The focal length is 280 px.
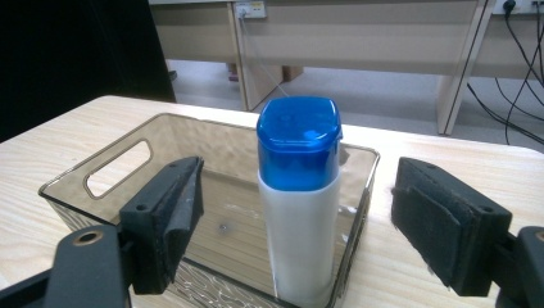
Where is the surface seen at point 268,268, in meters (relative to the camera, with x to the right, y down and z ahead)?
(-0.002, 0.103, 0.248)

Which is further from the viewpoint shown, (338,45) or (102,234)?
(338,45)

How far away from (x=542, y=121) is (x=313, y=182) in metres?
2.018

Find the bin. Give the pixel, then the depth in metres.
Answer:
[96,184], 0.367 metres

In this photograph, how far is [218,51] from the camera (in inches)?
66.86

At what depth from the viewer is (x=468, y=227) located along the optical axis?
6.8cm

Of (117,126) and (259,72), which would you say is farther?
(259,72)

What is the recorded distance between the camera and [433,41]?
1.263m

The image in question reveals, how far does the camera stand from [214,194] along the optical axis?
33.2 centimetres

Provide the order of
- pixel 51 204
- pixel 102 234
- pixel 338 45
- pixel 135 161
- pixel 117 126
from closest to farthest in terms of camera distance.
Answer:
1. pixel 102 234
2. pixel 51 204
3. pixel 135 161
4. pixel 117 126
5. pixel 338 45

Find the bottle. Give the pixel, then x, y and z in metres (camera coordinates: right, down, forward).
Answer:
(299, 205), at (0.011, 0.020, 0.106)

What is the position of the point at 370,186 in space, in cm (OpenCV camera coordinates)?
(7.8, 2.6, 22.1)

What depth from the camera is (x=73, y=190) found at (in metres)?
0.266

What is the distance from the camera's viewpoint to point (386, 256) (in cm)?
24.5

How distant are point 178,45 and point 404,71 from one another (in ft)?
4.425

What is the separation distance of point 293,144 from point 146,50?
1427 mm

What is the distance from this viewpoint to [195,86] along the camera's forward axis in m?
2.326

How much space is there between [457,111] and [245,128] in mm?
1473

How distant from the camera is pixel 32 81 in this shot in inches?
39.62
